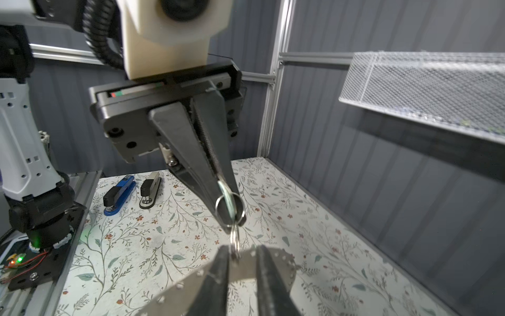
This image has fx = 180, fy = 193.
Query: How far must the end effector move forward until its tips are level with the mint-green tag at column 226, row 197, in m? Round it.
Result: 0.02
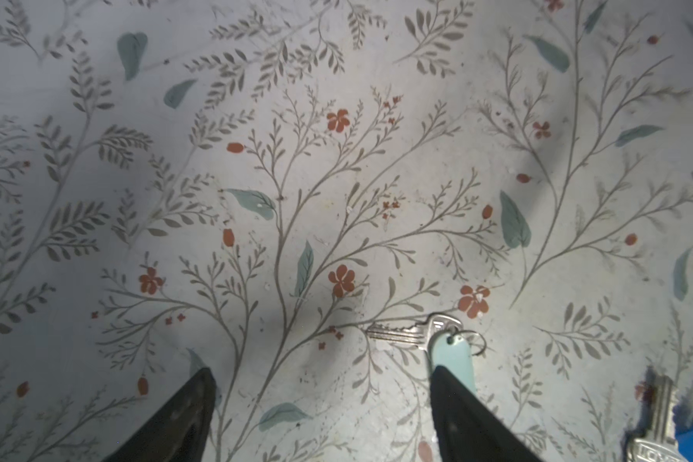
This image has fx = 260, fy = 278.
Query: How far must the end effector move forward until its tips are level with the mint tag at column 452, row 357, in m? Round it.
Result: 0.04
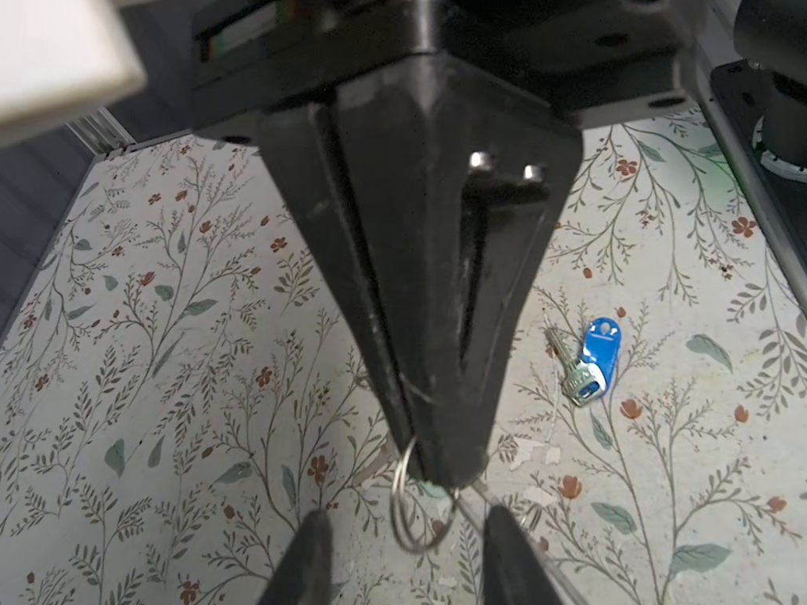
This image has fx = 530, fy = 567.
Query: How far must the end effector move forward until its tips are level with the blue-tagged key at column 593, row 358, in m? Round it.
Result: 0.20
